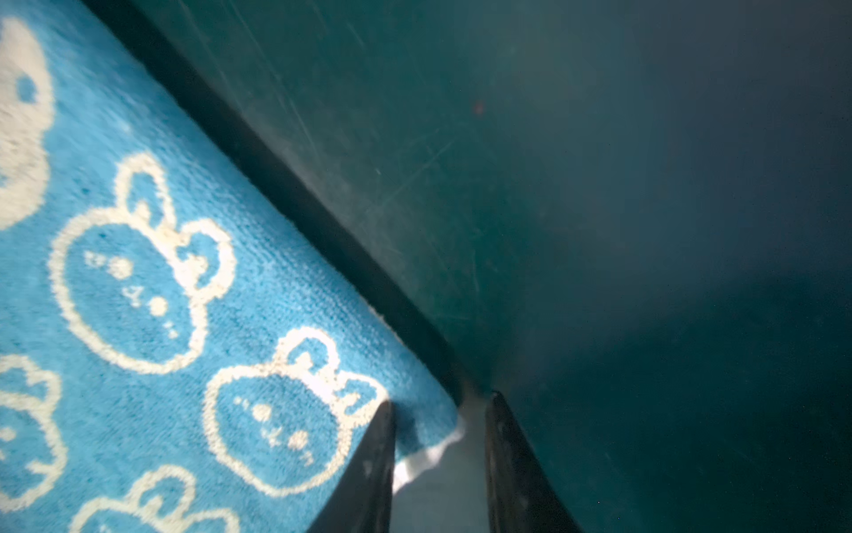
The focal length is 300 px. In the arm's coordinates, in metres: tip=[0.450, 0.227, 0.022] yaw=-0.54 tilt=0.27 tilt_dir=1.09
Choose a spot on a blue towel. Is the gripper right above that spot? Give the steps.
Blue towel: pixel (202, 367)
Spot straight below the gripper: (425, 416)
Gap right in the picture ≈ -0.069 m
Gap up in the picture ≈ 0.016 m
Picture right, in the arm's axes = (cos(yaw), sin(yaw)) = (cos(-0.54), sin(-0.54)) = (0.858, -0.514)
Picture up, in the arm's axes = (-sin(yaw), cos(yaw)) = (0.514, 0.858)
Move = gap right × picture right + gap up × picture up = -0.069 × (0.858, -0.514) + 0.016 × (0.514, 0.858) = (-0.051, 0.049) m
New position = tip + move = (0.450, 0.227) + (-0.051, 0.049) = (0.399, 0.276) m
Distance to move = √((-0.051)² + 0.049²) = 0.071 m
Lined up (within 0.02 m)? 0.071 ≥ 0.02, so no
